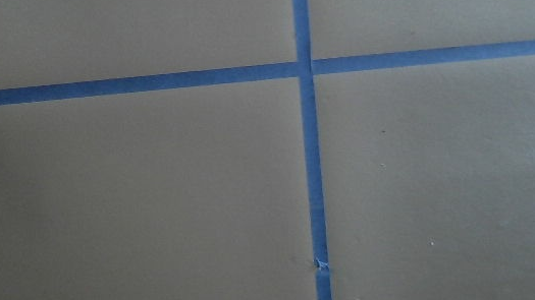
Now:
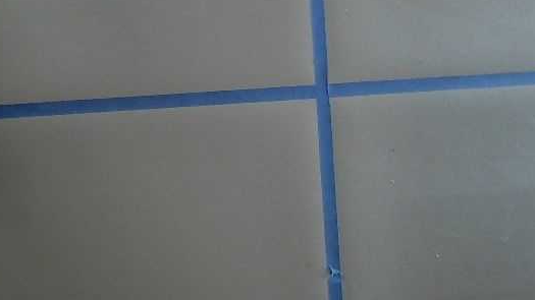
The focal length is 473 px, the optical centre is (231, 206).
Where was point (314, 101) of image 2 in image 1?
[296, 79]
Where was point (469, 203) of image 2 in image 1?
[466, 187]
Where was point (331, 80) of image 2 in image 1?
[314, 56]
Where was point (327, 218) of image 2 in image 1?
[313, 207]
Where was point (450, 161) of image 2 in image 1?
[445, 141]
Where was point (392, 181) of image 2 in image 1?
[383, 165]
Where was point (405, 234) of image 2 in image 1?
[397, 222]
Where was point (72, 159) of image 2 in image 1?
[33, 151]
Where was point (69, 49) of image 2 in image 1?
[23, 28]
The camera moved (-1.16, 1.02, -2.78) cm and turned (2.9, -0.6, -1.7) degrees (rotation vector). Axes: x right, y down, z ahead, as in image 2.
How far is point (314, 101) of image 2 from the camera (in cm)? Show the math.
In image 1: (296, 79)
Lens distortion: small
Corrected for the turn = (296, 79) rotated by (-2.9, 0.6, 1.7) degrees = (304, 106)
Shift in x = 304 - 314 = -10 px
Pixels from centre = 304 - 231 = 73 px
Depth = (focal length * move right - pixels from centre * move ahead) / shift = (473 * (-1.16) - 73 * (-2.78)) / (-10) = (-548.68 - (-202.94)) / (-10) = -345.74 / (-10) = 34.6 cm
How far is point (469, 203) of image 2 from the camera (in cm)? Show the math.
In image 1: (466, 187)
Lens distortion: small
Corrected for the turn = (466, 187) rotated by (-2.9, 0.6, 1.7) degrees = (472, 218)
Shift in y = 218 - 203 = 15 px
Pixels from centre = 218 - 206 = 12 px
Depth = (focal length * move down - pixels from centre * move ahead) / shift = (473 * 1.02 - 12 * (-2.78)) / 15 = (482.46 - (-33.36)) / 15 = 515.82 / 15 = 34.4 cm
